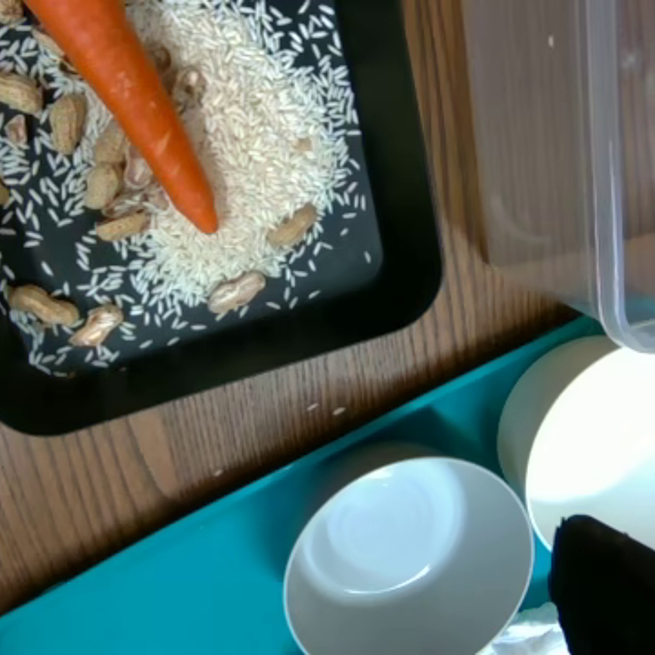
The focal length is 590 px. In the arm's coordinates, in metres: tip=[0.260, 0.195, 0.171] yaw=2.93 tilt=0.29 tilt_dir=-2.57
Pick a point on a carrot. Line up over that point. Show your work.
Carrot: pixel (86, 33)
Going straight down, the gripper lands at: (190, 306)
Gap right in the picture ≈ -0.034 m
Gap up in the picture ≈ 0.103 m
Picture right, in the arm's axes = (cos(yaw), sin(yaw)) = (cos(2.93), sin(2.93)) = (-0.978, 0.210)
Picture up, in the arm's axes = (-sin(yaw), cos(yaw)) = (-0.210, -0.978)
Move = gap right × picture right + gap up × picture up = -0.034 × (-0.978, 0.210) + 0.103 × (-0.210, -0.978) = (0.012, -0.108) m
New position = tip + move = (0.260, 0.195) + (0.012, -0.108) = (0.272, 0.087) m
Length of the move = √(0.012² + (-0.108)²) = 0.109 m
Lined up to begin with (within 0.02 m)? 0.109 ≥ 0.02, so no
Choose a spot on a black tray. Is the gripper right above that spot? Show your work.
Black tray: pixel (46, 406)
Going straight down, the gripper lands at: (190, 306)
Gap right in the picture ≈ -0.061 m
Gap up in the picture ≈ -0.036 m
Picture right, in the arm's axes = (cos(yaw), sin(yaw)) = (cos(2.93), sin(2.93)) = (-0.978, 0.210)
Picture up, in the arm's axes = (-sin(yaw), cos(yaw)) = (-0.210, -0.978)
Move = gap right × picture right + gap up × picture up = -0.061 × (-0.978, 0.210) + (-0.036) × (-0.210, -0.978) = (0.067, 0.022) m
New position = tip + move = (0.260, 0.195) + (0.067, 0.022) = (0.327, 0.217) m
Length of the move = √(0.067² + 0.022²) = 0.071 m
Lined up (within 0.02 m)? 0.071 ≥ 0.02, so no
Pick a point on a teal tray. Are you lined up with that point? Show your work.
Teal tray: pixel (184, 594)
Going straight down, the gripper lands at: (190, 306)
Gap right in the picture ≈ -0.008 m
Gap up in the picture ≈ -0.150 m
Picture right, in the arm's axes = (cos(yaw), sin(yaw)) = (cos(2.93), sin(2.93)) = (-0.978, 0.210)
Picture up, in the arm's axes = (-sin(yaw), cos(yaw)) = (-0.210, -0.978)
Move = gap right × picture right + gap up × picture up = -0.008 × (-0.978, 0.210) + (-0.150) × (-0.210, -0.978) = (0.039, 0.145) m
New position = tip + move = (0.260, 0.195) + (0.039, 0.145) = (0.299, 0.340) m
Length of the move = √(0.039² + 0.145²) = 0.150 m
Lined up (within 0.02 m)? 0.150 ≥ 0.02, so no
